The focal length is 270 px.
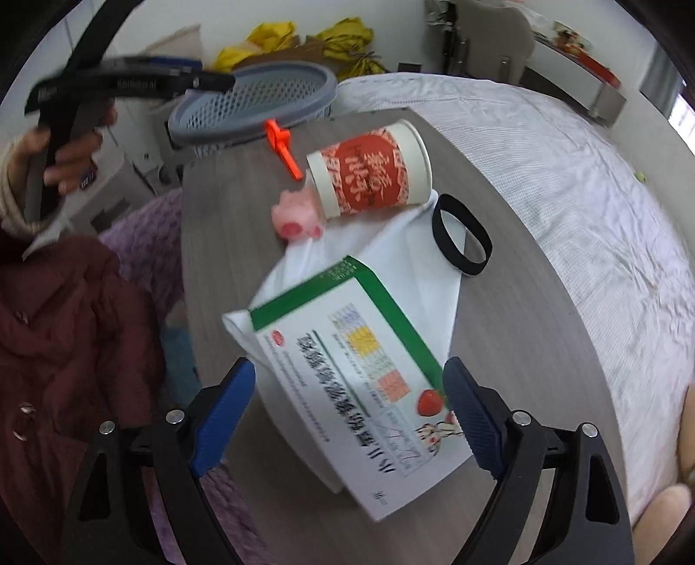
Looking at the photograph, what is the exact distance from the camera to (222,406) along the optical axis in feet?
0.252

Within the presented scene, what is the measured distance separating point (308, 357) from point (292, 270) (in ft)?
0.246

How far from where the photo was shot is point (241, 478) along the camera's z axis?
0.441 ft

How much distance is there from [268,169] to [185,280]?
13.9 cm

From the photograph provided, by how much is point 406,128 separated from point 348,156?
0.051 m

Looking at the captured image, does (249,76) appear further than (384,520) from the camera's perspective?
Yes

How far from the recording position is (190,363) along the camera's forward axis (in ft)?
1.187

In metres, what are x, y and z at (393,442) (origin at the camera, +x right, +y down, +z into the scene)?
(0.023, 0.075, 0.123)

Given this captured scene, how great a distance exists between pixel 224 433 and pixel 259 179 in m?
0.235

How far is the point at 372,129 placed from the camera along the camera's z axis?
0.276 m

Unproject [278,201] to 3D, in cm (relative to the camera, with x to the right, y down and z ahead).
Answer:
(-6.4, -8.6, 22.4)

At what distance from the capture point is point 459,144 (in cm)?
41.3

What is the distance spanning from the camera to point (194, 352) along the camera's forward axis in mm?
168

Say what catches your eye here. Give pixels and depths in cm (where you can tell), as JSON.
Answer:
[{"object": "red-and-white paper cup", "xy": [369, 169], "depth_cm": 17.0}, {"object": "purple blanket", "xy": [143, 243], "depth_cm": 33.2}, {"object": "black band", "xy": [463, 234]}, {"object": "pink pig toy", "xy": [297, 212], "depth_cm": 17.7}, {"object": "white bag", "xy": [390, 243], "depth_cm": 20.2}, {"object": "green-and-white medicine box", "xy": [347, 370], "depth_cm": 13.7}]

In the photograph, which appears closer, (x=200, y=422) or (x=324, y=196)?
(x=200, y=422)

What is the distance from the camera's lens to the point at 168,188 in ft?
3.517

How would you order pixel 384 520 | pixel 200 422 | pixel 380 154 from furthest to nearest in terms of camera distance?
pixel 380 154
pixel 384 520
pixel 200 422

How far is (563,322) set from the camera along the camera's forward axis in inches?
7.04
